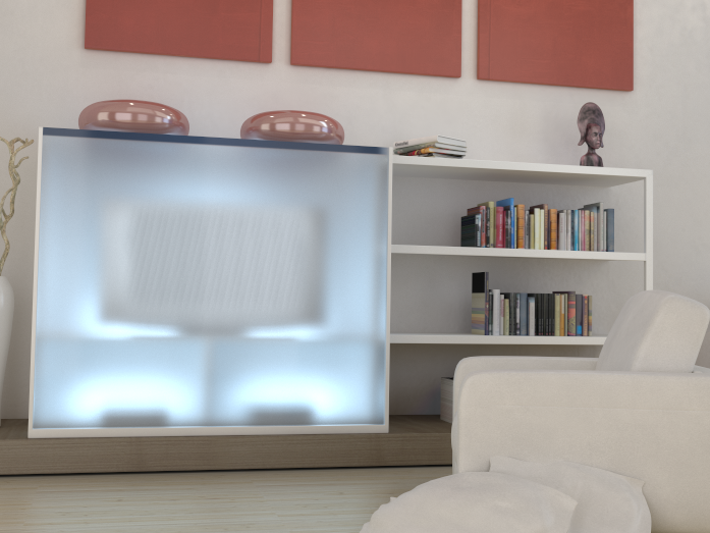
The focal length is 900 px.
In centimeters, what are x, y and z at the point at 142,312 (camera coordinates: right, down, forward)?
(-98, 21, 411)

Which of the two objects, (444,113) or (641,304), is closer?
(641,304)

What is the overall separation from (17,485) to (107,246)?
3.61ft

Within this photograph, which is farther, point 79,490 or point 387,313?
point 387,313

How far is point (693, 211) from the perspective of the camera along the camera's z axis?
5.66 meters

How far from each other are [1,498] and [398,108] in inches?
117

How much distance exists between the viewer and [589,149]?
17.1 ft

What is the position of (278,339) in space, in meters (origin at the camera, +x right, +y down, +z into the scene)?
(-0.36, 0.35, 4.28)

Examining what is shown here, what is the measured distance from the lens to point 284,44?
5.02 meters

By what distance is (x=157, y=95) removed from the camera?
483 centimetres

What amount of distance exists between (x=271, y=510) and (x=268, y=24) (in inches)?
108

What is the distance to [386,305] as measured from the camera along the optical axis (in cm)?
442

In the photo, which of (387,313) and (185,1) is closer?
(387,313)

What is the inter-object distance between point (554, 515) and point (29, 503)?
1.97 metres

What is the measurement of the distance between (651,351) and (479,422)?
2.12ft

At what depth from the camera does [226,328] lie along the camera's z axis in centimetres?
421

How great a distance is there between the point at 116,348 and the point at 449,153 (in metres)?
2.02

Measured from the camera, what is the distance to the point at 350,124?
511 cm

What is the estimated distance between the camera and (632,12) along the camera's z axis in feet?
18.2

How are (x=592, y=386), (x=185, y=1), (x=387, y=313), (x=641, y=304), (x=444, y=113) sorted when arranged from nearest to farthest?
(x=592, y=386) < (x=641, y=304) < (x=387, y=313) < (x=185, y=1) < (x=444, y=113)

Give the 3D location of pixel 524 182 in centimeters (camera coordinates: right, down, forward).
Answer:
(100, -49, 537)

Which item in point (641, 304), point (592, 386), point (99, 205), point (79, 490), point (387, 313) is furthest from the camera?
point (387, 313)

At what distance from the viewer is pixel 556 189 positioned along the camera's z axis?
5.42 metres
